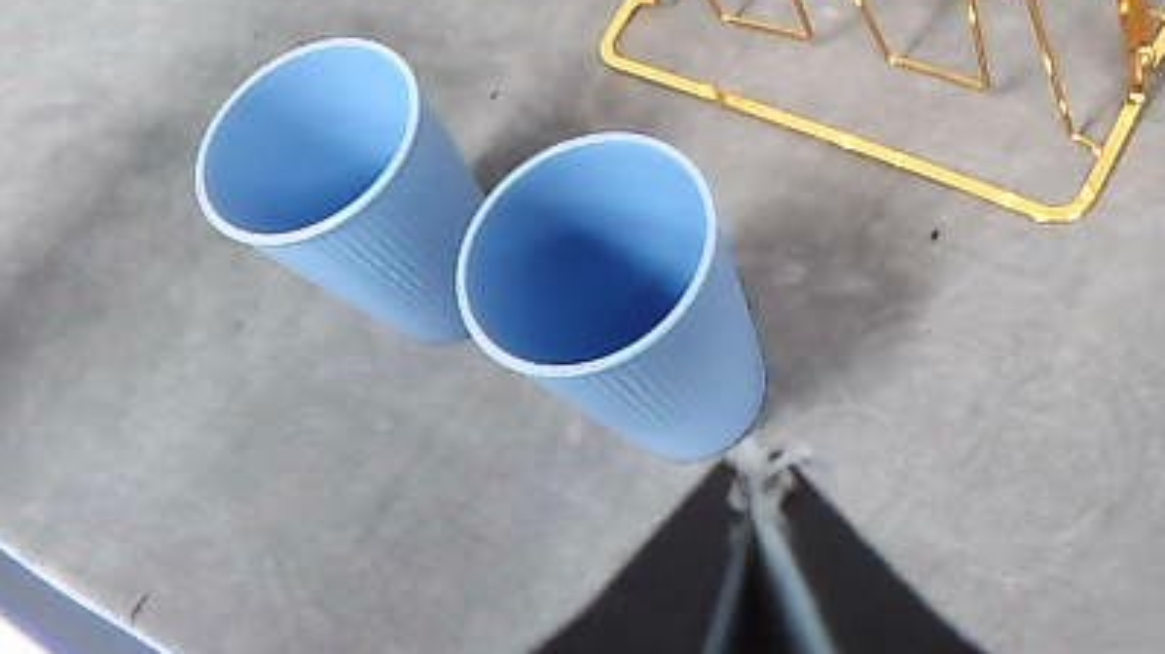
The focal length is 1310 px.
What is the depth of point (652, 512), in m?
0.461
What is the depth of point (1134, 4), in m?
0.449
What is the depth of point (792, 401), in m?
0.467
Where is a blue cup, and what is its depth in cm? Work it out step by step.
Location: (600, 281)
Opposite edges: (551, 150), (651, 449)
Span in the image = √((651 - 551)² + (449 - 150)²) = 315 px
Physical span ≈ 10.7 cm
Distance = focal length · physical span / span in the image = 1310 · 10.7 / 315 = 44.5 cm
